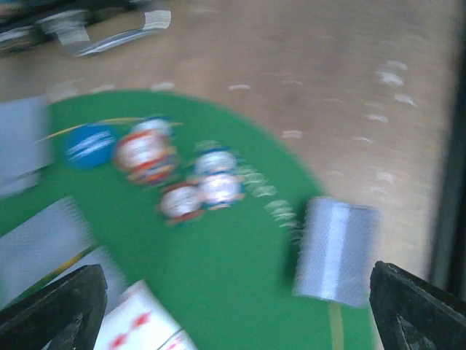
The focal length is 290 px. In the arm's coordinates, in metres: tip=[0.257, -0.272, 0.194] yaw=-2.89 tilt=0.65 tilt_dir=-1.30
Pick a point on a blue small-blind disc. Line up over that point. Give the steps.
Blue small-blind disc: at (89, 144)
Spot straight below the gripper: (241, 254)
Offset right in the picture ≈ -0.155 m
Offset up in the picture ≈ 0.111 m
Picture right, in the arm's axes = (cos(yaw), sin(yaw)) = (cos(-2.89), sin(-2.89)) = (-0.969, -0.249)
Picture up, in the arm's axes = (-sin(yaw), cos(yaw)) = (0.249, -0.969)
Move = offset right * picture right + offset up * picture up = -0.155 * (-0.969, -0.249) + 0.111 * (0.249, -0.969) = (0.178, -0.069) m
Target = tip + move = (0.257, -0.272) + (0.178, -0.069) = (0.435, -0.341) m
Length of the move = sqrt(0.178^2 + (-0.069)^2) = 0.191 m
Lined up to begin with (within 0.02 m)? 0.191 >= 0.02, so no
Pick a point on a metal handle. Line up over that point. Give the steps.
Metal handle: at (65, 25)
Spot straight below the gripper: (241, 254)
Offset right in the picture ≈ -0.188 m
Offset up in the picture ≈ 0.241 m
Picture right, in the arm's axes = (cos(yaw), sin(yaw)) = (cos(-2.89), sin(-2.89)) = (-0.969, -0.249)
Picture up, in the arm's axes = (-sin(yaw), cos(yaw)) = (0.249, -0.969)
Move = offset right * picture right + offset up * picture up = -0.188 * (-0.969, -0.249) + 0.241 * (0.249, -0.969) = (0.242, -0.187) m
Target = tip + move = (0.257, -0.272) + (0.242, -0.187) = (0.499, -0.459) m
Length of the move = sqrt(0.242^2 + (-0.187)^2) = 0.306 m
Lined up to begin with (within 0.02 m)? 0.306 >= 0.02, so no
